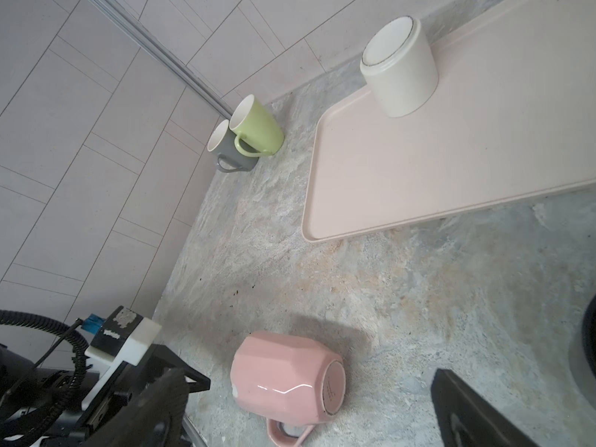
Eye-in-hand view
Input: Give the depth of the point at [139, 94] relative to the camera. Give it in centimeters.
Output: 75.8 cm.
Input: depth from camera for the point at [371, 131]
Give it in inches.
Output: 16.5 in.
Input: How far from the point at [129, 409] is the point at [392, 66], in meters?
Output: 0.385 m.
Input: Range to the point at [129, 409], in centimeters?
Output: 7.2 cm.
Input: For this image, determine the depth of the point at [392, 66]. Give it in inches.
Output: 12.8 in.
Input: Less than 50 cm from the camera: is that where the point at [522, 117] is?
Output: Yes.
